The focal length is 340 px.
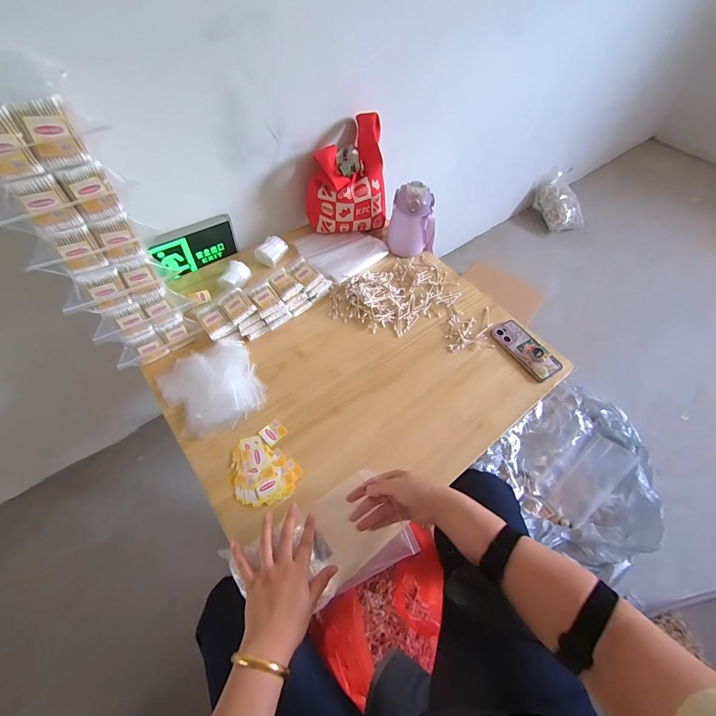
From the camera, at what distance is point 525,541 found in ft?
1.33

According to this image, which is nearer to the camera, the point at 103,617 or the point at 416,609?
the point at 416,609

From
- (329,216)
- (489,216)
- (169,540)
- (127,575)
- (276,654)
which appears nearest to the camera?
(276,654)

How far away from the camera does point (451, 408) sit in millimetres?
690

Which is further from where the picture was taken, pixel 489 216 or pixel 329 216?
pixel 489 216

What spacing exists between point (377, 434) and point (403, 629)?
1.641 ft

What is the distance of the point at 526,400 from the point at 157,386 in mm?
765

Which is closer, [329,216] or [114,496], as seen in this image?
[329,216]

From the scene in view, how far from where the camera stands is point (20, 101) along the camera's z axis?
15.59 inches

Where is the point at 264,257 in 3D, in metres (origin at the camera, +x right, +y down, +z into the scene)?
(-0.237, -0.255, 0.870)

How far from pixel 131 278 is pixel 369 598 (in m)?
0.85

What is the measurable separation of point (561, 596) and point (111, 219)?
0.76m

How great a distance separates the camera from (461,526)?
438 mm

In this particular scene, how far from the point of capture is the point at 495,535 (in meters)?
0.41

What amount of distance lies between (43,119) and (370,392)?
0.62 m

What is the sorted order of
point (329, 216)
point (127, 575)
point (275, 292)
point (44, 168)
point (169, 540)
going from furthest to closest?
1. point (169, 540)
2. point (127, 575)
3. point (329, 216)
4. point (275, 292)
5. point (44, 168)

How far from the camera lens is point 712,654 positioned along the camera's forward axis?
2.862 ft

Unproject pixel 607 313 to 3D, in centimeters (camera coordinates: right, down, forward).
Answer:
(127.4, -22.5, 175.0)

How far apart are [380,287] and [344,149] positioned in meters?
0.41

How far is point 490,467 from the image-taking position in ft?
3.40

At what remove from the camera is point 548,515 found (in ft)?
3.29

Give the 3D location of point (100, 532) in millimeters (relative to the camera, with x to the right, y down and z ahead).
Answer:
(-765, 520, 1020)

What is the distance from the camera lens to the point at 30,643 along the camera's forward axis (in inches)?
32.07
